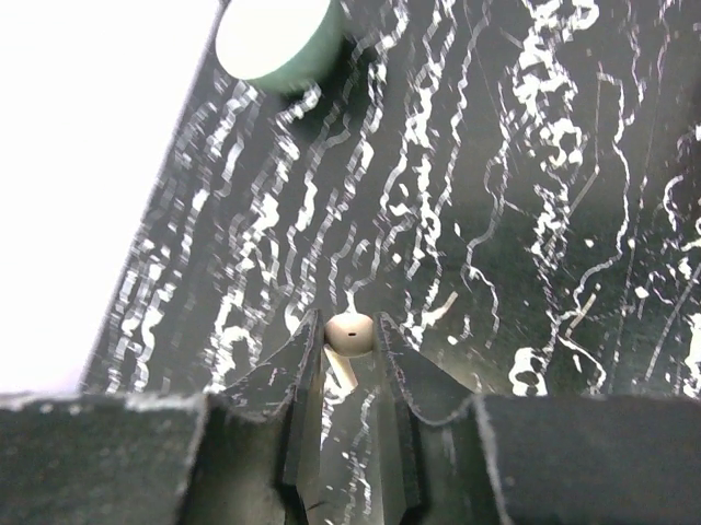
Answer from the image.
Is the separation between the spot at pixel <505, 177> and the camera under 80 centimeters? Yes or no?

yes

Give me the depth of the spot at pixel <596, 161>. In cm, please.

approximately 33.2 centimeters

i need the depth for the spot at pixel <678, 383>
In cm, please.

approximately 26.9 centimeters

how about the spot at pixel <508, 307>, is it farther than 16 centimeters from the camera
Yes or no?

yes

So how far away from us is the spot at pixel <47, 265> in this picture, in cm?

approximately 55.2 centimeters

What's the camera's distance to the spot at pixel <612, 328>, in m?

approximately 0.295 meters

